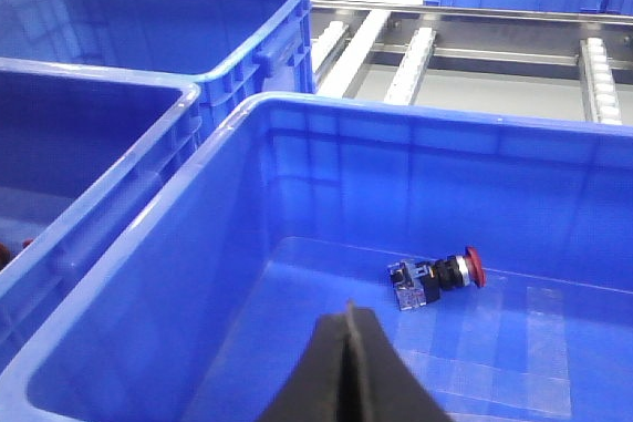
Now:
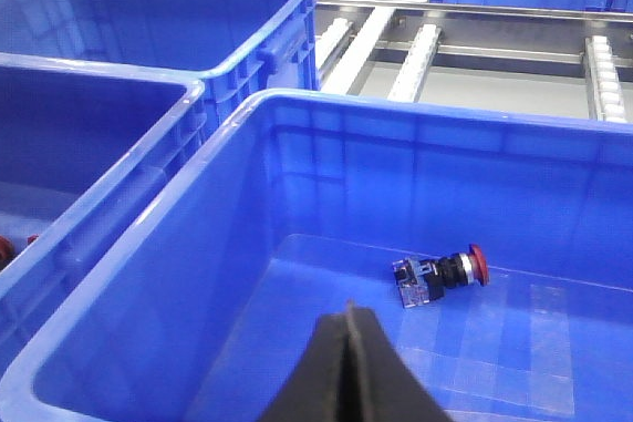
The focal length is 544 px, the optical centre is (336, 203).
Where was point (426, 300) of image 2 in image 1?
[422, 303]
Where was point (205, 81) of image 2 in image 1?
[200, 84]
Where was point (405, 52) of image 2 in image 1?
[401, 55]
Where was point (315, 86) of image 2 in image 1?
[311, 90]
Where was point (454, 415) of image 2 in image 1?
[452, 417]
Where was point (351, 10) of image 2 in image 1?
[347, 13]
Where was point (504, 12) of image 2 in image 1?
[499, 15]
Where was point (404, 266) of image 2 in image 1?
[400, 268]
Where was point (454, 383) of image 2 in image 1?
[451, 386]
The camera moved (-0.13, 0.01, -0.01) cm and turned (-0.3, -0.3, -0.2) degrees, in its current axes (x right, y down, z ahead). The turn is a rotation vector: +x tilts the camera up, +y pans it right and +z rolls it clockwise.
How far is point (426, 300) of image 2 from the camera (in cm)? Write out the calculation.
Same point in image 1: (422, 303)
Lens distortion: small
Without the rotation = (422, 303) rotated by (0.3, 0.3, 0.2) degrees = (424, 300)
Parallax in x = 424 - 426 = -2 px, too small to triangulate
Estimated depth ≈ 48.2 cm
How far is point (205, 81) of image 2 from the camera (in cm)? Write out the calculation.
Same point in image 1: (200, 84)
Lens distortion: small
Without the rotation = (200, 84) rotated by (0.3, 0.3, 0.2) degrees = (203, 81)
Parallax in x = 203 - 205 = -2 px, too small to triangulate
Estimated depth ≈ 49.7 cm
